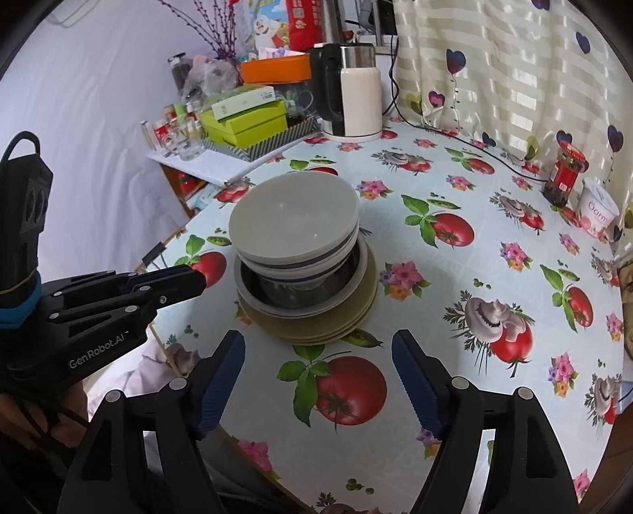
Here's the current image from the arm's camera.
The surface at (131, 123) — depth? The range from the camera to the surface at (131, 123) is 69.1 cm.
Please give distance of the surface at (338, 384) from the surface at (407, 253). The surface at (338, 384) and the surface at (407, 253) sit about 17.5 cm from each other.
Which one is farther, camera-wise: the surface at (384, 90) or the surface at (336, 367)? Of the surface at (384, 90) and the surface at (336, 367), the more distant from the viewpoint is the surface at (384, 90).
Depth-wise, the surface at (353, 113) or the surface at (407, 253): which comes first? When the surface at (353, 113) and the surface at (407, 253) are compared by distance to the camera, the closer is the surface at (407, 253).
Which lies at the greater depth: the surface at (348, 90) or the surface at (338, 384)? Of the surface at (348, 90) and the surface at (338, 384), the more distant from the viewpoint is the surface at (348, 90).
